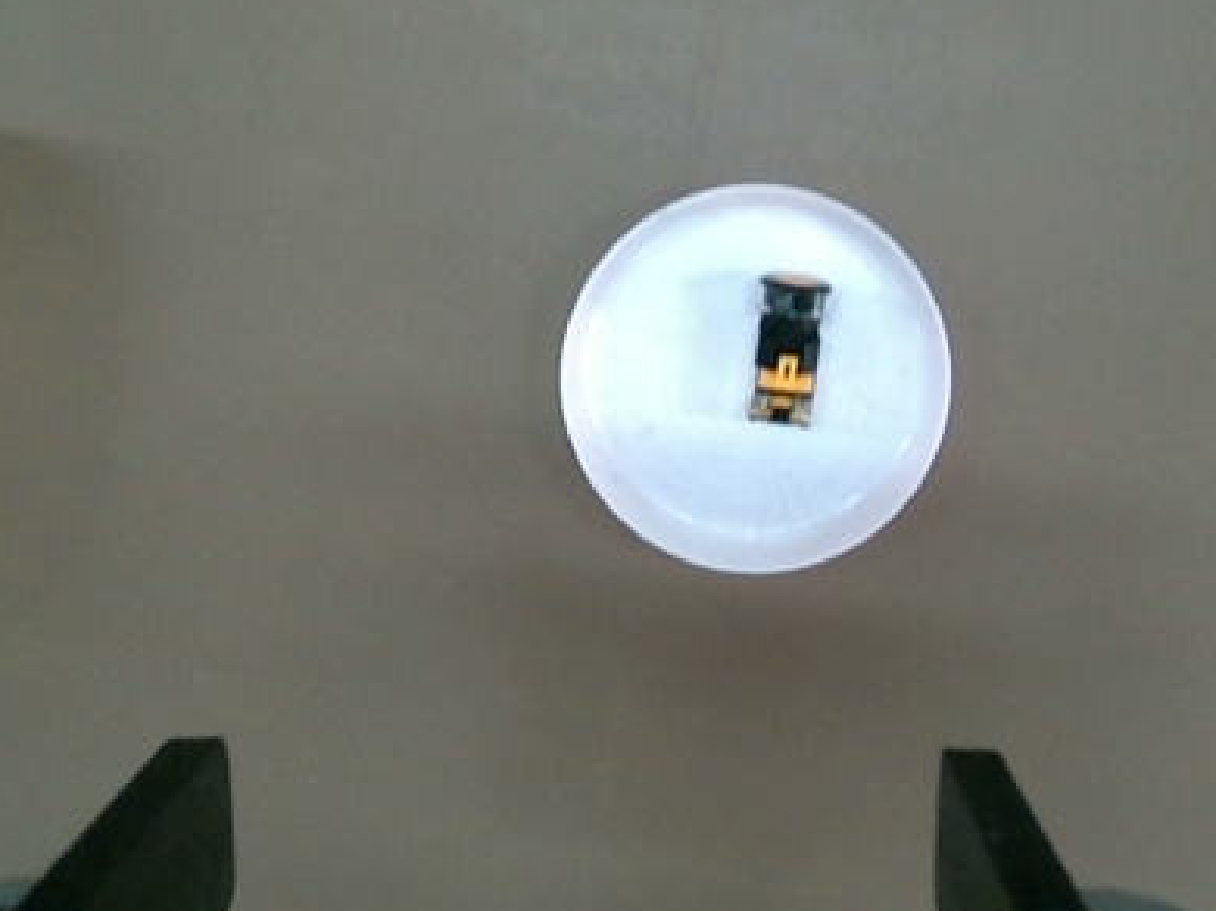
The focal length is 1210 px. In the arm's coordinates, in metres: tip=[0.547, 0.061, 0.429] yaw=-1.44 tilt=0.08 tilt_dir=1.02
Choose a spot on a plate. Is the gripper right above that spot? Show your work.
Plate: at (662, 432)
Going straight down, the gripper lands at: (700, 403)
Error right in the picture ≈ -0.019 m
Error up in the picture ≈ -0.015 m
Picture right, in the arm's axes = (cos(yaw), sin(yaw)) = (cos(-1.44), sin(-1.44)) = (0.130, -0.991)
Picture up, in the arm's axes = (-sin(yaw), cos(yaw)) = (0.991, 0.130)
Move = error right × picture right + error up × picture up = -0.019 × (0.130, -0.991) + (-0.015) × (0.991, 0.130) = (-0.017, 0.017) m
New position = tip + move = (0.547, 0.061) + (-0.017, 0.017) = (0.530, 0.078) m
Distance to move = √((-0.017)² + 0.017²) = 0.024 m
Lined up (within 0.02 m)? 0.024 ≥ 0.02, so no
